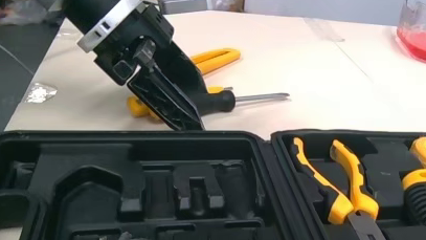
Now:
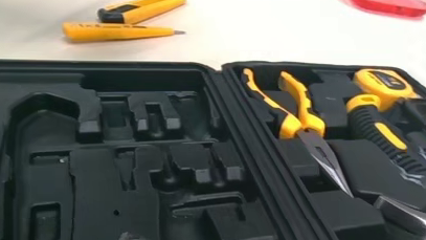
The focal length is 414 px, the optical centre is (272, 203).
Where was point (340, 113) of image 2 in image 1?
[396, 191]
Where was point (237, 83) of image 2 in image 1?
[285, 155]
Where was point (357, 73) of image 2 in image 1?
[415, 142]
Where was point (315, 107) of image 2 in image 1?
[369, 184]
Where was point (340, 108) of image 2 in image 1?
[396, 185]
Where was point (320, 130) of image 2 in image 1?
[373, 213]
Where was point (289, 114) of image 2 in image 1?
[340, 194]
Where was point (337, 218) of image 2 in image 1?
out of view
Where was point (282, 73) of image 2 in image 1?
[334, 142]
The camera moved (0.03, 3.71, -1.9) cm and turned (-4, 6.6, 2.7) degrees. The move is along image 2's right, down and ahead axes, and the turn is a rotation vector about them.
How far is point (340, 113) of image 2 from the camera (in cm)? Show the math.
In image 1: (396, 191)
Lens distortion: small
Corrected for the turn = (396, 191) rotated by (4, -6.6, -2.7) degrees = (345, 158)
Disparity in y = 158 - 113 = 45 px
Pixels from centre = 158 - 203 = -45 px
Depth = (focal length · move down - pixels from centre · move ahead) / disparity = (414 · 3.71 - (-45) · (-1.9)) / 45 = (1535.94 - 85.5) / 45 = 1450.44 / 45 = 32.2 cm
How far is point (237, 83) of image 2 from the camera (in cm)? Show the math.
In image 1: (285, 155)
Lens distortion: small
Corrected for the turn = (285, 155) rotated by (4, -6.6, -2.7) degrees = (234, 126)
Disparity in y = 126 - 83 = 43 px
Pixels from centre = 126 - 203 = -77 px
Depth = (focal length · move down - pixels from centre · move ahead) / disparity = (414 · 3.71 - (-77) · (-1.9)) / 43 = (1535.94 - 146.3) / 43 = 1389.64 / 43 = 32.3 cm
